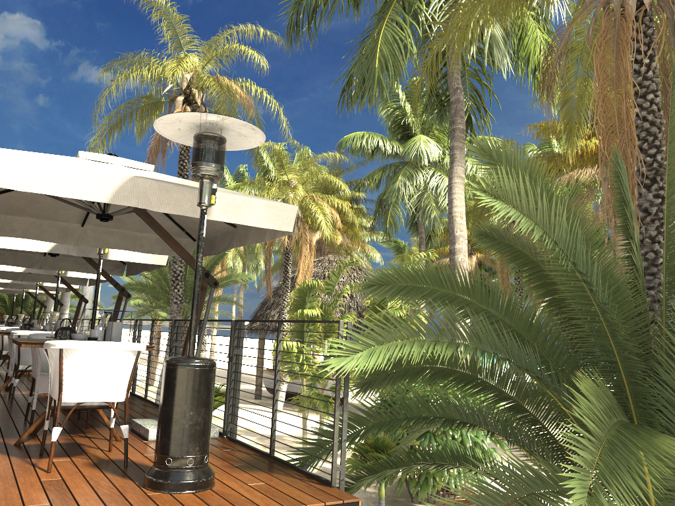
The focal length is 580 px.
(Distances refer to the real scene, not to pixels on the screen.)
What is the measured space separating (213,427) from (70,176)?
2.41 meters

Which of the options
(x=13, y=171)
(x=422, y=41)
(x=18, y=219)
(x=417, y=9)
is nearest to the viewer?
(x=13, y=171)

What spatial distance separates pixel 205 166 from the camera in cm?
358

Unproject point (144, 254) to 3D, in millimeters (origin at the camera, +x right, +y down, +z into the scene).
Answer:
(-2369, 157, 7180)

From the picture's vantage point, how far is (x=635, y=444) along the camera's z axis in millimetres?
2628

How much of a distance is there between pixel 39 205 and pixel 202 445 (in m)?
3.29

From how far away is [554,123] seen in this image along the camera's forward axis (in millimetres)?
18281

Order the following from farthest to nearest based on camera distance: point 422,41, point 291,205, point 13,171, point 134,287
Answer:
point 134,287, point 422,41, point 291,205, point 13,171

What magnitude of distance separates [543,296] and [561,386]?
1221 millimetres

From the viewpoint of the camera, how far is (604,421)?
2710mm

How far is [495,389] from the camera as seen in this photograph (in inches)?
195

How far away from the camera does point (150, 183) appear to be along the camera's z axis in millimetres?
3937

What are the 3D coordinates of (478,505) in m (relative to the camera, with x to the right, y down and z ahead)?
(0.73, 1.36, 3.02)

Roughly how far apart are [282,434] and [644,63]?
12.7m

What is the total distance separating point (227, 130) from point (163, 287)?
17048 mm

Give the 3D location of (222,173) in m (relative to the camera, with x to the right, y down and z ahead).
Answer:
(-0.72, -0.43, 3.68)

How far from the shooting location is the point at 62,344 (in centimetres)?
360

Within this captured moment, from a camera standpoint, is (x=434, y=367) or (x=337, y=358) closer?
(x=337, y=358)

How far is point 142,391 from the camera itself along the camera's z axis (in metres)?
25.1

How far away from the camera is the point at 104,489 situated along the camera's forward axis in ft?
10.5

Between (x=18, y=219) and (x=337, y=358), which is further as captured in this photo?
(x=18, y=219)

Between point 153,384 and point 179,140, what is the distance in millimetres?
25258

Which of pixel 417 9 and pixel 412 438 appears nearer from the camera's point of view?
pixel 412 438
